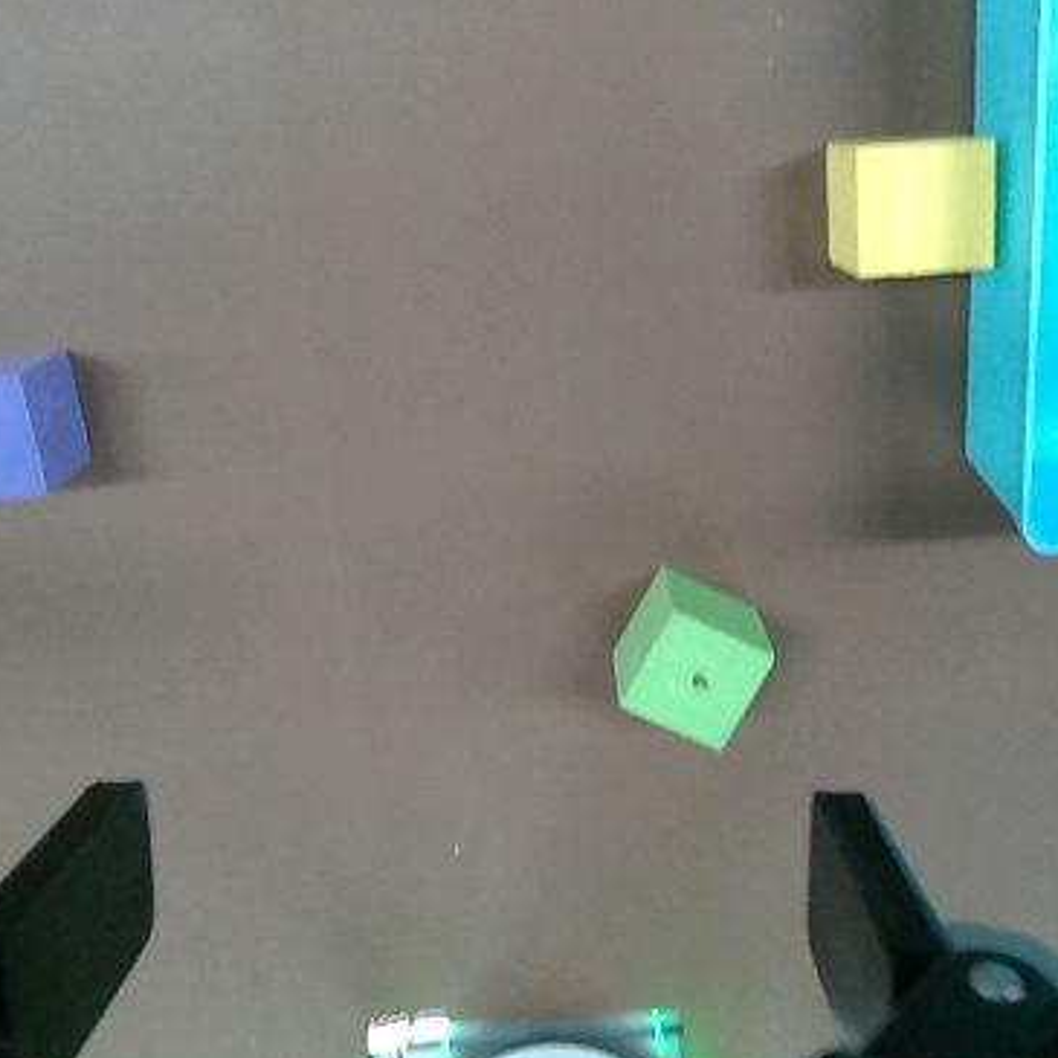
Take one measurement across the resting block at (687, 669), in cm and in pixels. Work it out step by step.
True size ≈ 7.8 cm
Edge pixels: (661, 722), (726, 592)
Size in pixels = √((726 − 661)² + (722 − 592)²) = 145 px
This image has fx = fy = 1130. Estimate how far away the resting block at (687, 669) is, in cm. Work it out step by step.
Distance from the camera = focal length × true size ÷ size in pixels = 1130 × 7.8 ÷ 145 = 60.8 cm
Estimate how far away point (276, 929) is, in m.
0.682
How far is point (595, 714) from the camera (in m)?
0.646
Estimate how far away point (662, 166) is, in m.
0.567
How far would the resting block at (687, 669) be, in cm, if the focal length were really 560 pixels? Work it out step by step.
Distance from the camera = focal length × true size ÷ size in pixels = 560 × 7.8 ÷ 145 = 30.1 cm
